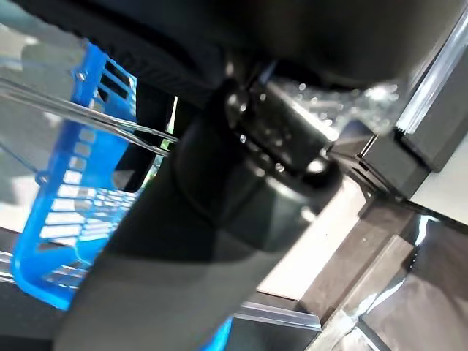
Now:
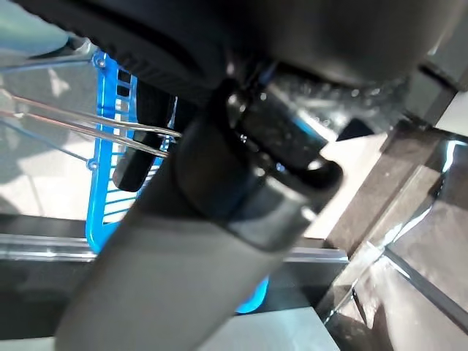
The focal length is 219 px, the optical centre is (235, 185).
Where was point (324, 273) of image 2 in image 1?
[294, 340]
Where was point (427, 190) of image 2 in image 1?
[401, 261]
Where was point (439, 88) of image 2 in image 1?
[415, 165]
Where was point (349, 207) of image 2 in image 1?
[325, 268]
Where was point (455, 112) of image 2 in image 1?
[428, 188]
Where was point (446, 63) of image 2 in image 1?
[423, 143]
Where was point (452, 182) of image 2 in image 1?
[424, 257]
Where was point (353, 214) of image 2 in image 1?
[329, 276]
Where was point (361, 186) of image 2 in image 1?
[338, 249]
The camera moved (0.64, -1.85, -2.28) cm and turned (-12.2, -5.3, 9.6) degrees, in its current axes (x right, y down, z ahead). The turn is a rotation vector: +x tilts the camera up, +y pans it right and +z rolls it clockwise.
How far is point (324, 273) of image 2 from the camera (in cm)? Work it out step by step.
Match in image 1: (294, 340)
Lens distortion: small
With the camera's turn undone = (294, 340) rotated by (12.2, 5.3, -9.6) degrees = (328, 270)
Shift in x = 328 - 324 = 4 px, too small to triangulate
Estimated depth: about 84.3 cm
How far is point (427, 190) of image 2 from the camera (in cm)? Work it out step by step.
Match in image 1: (401, 261)
Lens distortion: small
With the camera's turn undone = (401, 261) rotated by (12.2, 5.3, -9.6) degrees = (435, 185)
Shift in x = 435 - 427 = 8 px, too small to triangulate
Estimated depth: about 77.8 cm
